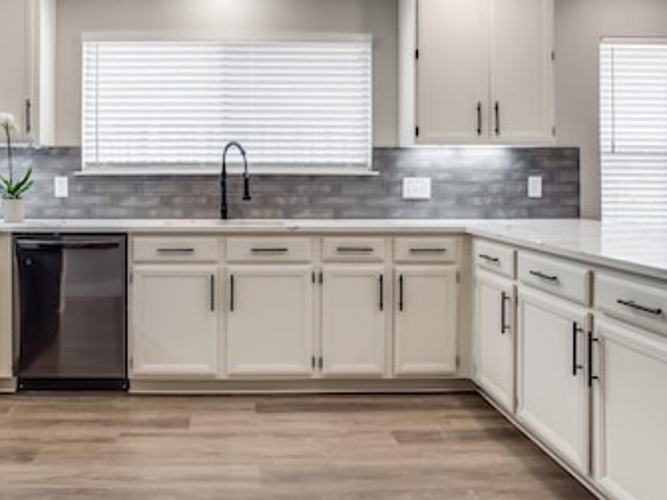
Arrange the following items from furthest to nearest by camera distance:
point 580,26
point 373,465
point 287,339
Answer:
point 580,26 → point 287,339 → point 373,465

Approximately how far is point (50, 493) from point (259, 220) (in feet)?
6.59

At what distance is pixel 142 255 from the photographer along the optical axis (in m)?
3.50

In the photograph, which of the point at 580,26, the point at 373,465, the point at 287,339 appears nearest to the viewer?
the point at 373,465

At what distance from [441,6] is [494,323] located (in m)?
1.76

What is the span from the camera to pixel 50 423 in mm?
3141

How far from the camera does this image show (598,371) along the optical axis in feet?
7.98

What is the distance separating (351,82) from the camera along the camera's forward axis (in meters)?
4.15

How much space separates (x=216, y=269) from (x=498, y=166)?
6.12 ft

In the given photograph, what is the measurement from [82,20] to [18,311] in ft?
5.78

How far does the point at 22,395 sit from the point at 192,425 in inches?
39.7

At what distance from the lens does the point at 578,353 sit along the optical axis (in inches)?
100

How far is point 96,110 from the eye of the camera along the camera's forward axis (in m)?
3.96

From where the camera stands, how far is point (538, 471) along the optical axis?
2.86 m

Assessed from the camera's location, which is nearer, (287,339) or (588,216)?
(287,339)

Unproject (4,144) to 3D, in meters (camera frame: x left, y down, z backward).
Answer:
(1.89, -0.60, -3.72)

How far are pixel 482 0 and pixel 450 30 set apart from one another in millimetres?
250

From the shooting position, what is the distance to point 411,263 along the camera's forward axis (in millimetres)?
3697

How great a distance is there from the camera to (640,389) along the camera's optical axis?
2.21 meters

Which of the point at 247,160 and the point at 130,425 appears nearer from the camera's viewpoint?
the point at 130,425

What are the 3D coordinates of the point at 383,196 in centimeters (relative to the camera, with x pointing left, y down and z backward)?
(-29, -33, -420)

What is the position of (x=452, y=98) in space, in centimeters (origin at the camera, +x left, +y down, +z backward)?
(-66, -86, -387)

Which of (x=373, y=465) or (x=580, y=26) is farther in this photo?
(x=580, y=26)
